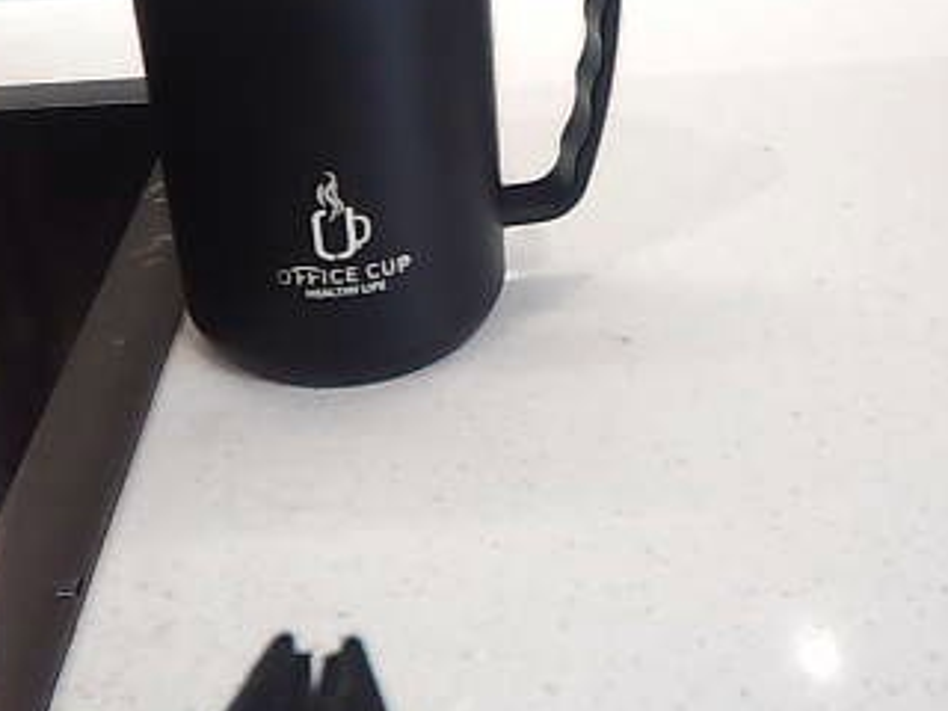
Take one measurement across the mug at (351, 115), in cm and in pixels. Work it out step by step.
Actual size ≈ 11.2 cm
Edges: (164, 151), (612, 65)
Size in pixels = √((612 − 164)² + (151 − 65)²) = 456 px
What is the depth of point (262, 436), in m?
0.306
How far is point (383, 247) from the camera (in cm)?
30.5
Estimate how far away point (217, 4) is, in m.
0.280
